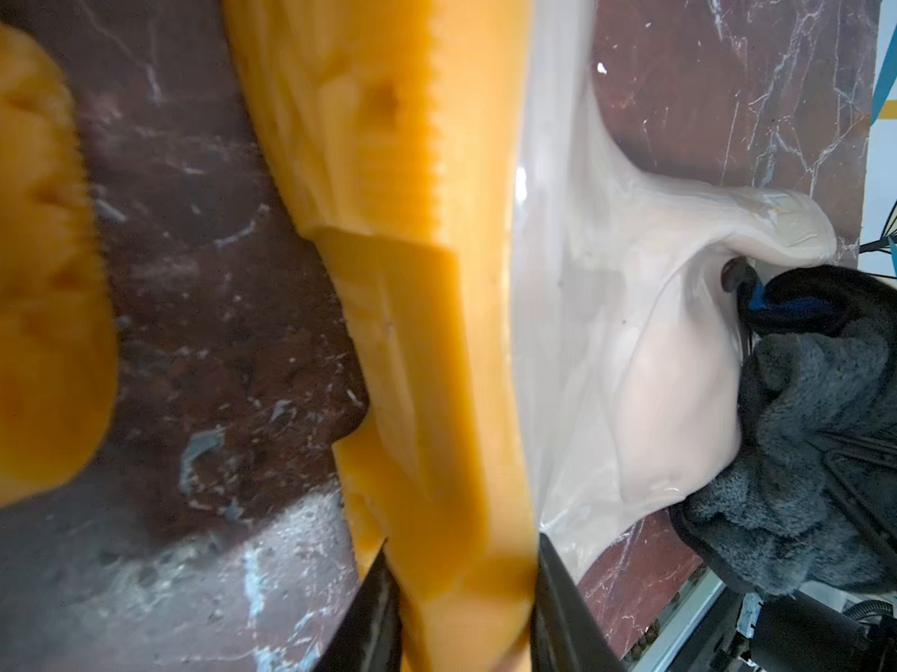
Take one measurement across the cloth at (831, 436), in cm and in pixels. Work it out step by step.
True size ≈ 16.2 cm
Edge pixels: (783, 594), (880, 281)
Size in pixels = √((880 - 783)² + (594 - 281)²) = 328 px
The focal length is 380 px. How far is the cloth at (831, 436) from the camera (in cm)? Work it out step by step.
Depth = focal length · true size / size in pixels = 380 · 16.2 / 328 = 18.8 cm
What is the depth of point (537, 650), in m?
0.082
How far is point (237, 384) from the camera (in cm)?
10.0
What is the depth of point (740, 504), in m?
0.206
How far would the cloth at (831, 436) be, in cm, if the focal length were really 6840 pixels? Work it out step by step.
Depth = focal length · true size / size in pixels = 6840 · 16.2 / 328 = 337.8 cm
